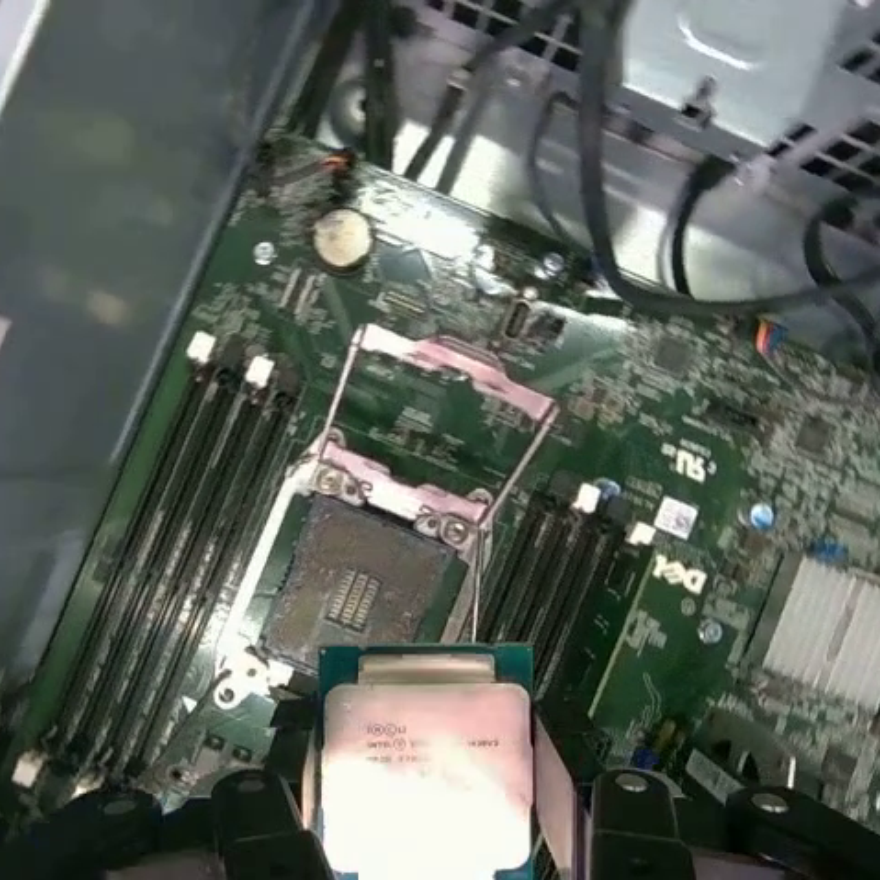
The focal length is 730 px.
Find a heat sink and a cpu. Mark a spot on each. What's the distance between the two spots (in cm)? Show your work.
Heat sink: at (857, 634), depth ≈ 24.6 cm
Cpu: at (427, 767), depth ≈ 14.5 cm
Difference in the image plane ≈ 15.2 cm
Depth difference = 24.6 - 14.5 = 10.1 cm
Distance = √(difference in the image plane² + depth difference²) = √(15.2² + 10.1²) = 18.2 cm
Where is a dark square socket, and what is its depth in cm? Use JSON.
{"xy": [361, 585], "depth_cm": 25.2}
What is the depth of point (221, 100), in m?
0.211
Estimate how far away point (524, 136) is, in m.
0.273
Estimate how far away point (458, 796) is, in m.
0.145
